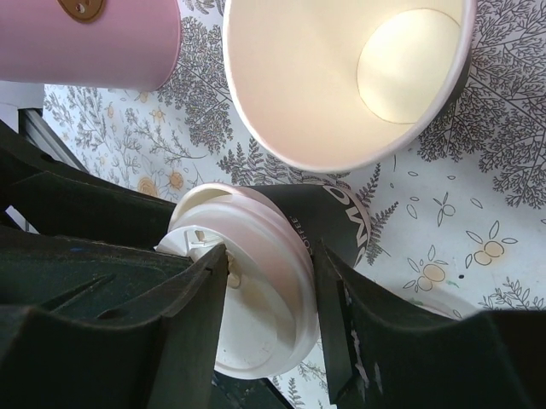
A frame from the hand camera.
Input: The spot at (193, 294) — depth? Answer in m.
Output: 0.089 meters, roughly.
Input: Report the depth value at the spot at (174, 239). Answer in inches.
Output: Roughly 6.0 inches.
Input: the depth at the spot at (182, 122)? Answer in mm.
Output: About 314 millimeters.
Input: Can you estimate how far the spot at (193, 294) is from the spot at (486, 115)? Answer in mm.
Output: About 175 millimeters.
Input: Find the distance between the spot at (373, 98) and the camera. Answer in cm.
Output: It's about 20.1 centimeters away.
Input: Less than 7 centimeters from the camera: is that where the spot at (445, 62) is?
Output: No
